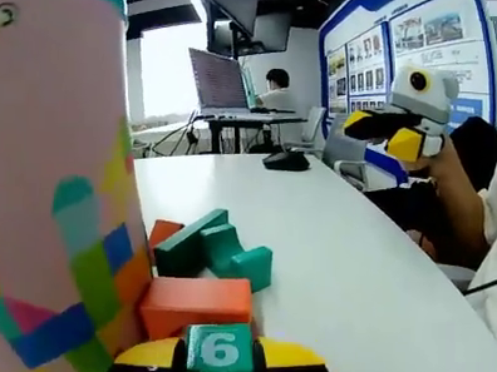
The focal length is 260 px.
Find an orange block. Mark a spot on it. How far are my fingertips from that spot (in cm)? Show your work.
Where the fingertips would meet: pixel (207, 326), depth ≈ 12.4 cm
Orange block: pixel (176, 303), depth ≈ 13.7 cm
Forward = object depth - fingertip depth = 13.7 - 12.4 = 1.3 cm
Right of the fingertips ≈ -1.7 cm
Down from the fingertips ≈ -0.8 cm
Distance = sqrt(forward^2 + right^2 + down^2) = sqrt(1.3^2 + (-1.7)^2 + (-0.8)^2) = 2.3 cm
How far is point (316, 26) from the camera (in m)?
3.286
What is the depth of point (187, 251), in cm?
20.5
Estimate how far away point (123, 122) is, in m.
0.117
